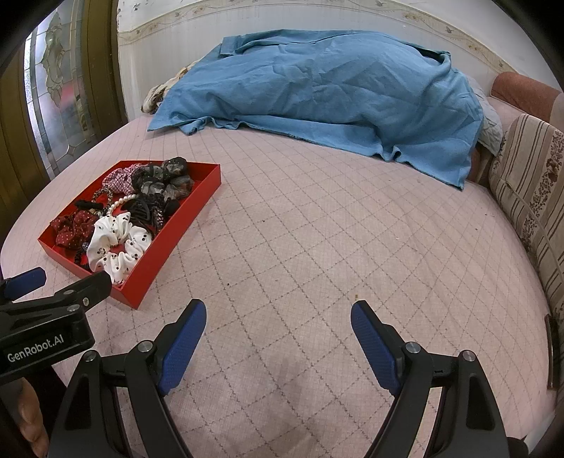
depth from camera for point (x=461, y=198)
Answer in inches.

14.2

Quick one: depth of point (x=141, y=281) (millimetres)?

176

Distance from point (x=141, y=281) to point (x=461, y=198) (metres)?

0.604

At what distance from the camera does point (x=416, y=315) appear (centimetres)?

18.5

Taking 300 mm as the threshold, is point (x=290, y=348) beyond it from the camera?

no

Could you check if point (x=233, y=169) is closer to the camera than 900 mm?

yes

